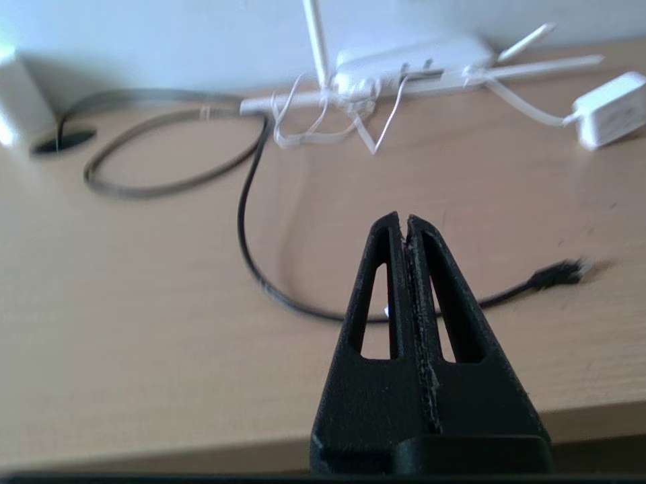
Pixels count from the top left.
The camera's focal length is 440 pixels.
1. Tell me if point (x=230, y=286) is beyond 22 centimeters from the camera.
yep
2. Of point (x=135, y=37) and point (x=163, y=337), which has the smaller depth?
point (x=163, y=337)
3. Distance of point (x=240, y=46) from the lens?
66.1 centimeters
4. Of point (x=636, y=208) and point (x=593, y=435), which one is farther from the camera?
point (x=636, y=208)
5. Distance of point (x=111, y=454) from the lens?
24.9 centimeters
6. Please give distance of point (x=230, y=286) from point (x=163, y=337).
5.8 centimeters
